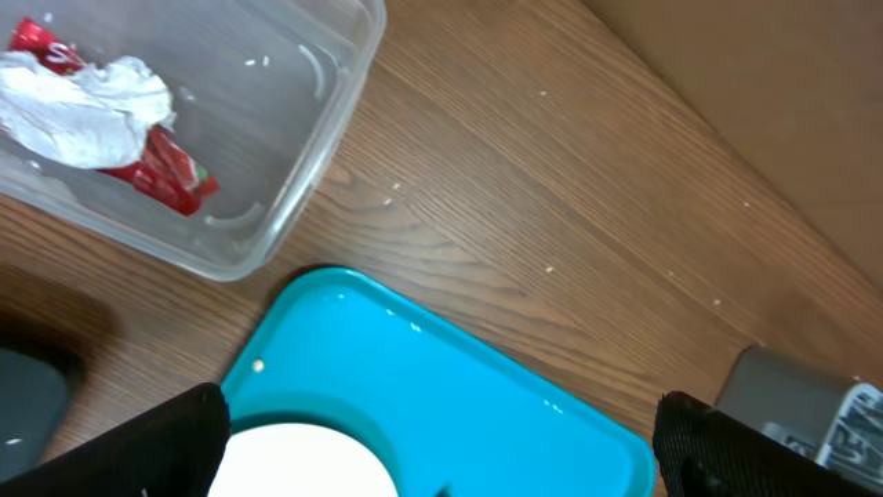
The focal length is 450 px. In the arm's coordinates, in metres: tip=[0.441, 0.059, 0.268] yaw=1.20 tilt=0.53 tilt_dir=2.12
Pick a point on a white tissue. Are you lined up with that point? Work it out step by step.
White tissue: at (80, 116)
Spot straight below the gripper: (327, 278)
Gap right in the image ≈ -0.142 m
Gap up in the image ≈ 0.100 m
Image right, in the arm's axes = (cos(yaw), sin(yaw)) = (cos(1.20), sin(1.20)) = (0.362, 0.932)
Image up, in the arm's axes = (-sin(yaw), cos(yaw)) = (-0.932, 0.362)
Move = gap right × image right + gap up × image up = -0.142 × (0.362, 0.932) + 0.100 × (-0.932, 0.362) = (-0.145, -0.096) m
Target = tip + move = (0.441, 0.059) + (-0.145, -0.096) = (0.296, -0.037) m
Length of the move = √((-0.145)² + (-0.096)²) = 0.174 m
Lined up (within 0.02 m)? 0.174 ≥ 0.02, so no
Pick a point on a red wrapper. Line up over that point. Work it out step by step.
Red wrapper: at (167, 177)
Spot straight below the gripper: (327, 278)
Gap right in the image ≈ -0.103 m
Gap up in the image ≈ 0.070 m
Image right, in the arm's axes = (cos(yaw), sin(yaw)) = (cos(1.20), sin(1.20)) = (0.362, 0.932)
Image up, in the arm's axes = (-sin(yaw), cos(yaw)) = (-0.932, 0.362)
Move = gap right × image right + gap up × image up = -0.103 × (0.362, 0.932) + 0.070 × (-0.932, 0.362) = (-0.103, -0.071) m
Target = tip + move = (0.441, 0.059) + (-0.103, -0.071) = (0.338, -0.012) m
Length of the move = √((-0.103)² + (-0.071)²) = 0.125 m
Lined up before moving (within 0.02 m)? 0.125 ≥ 0.02, so no
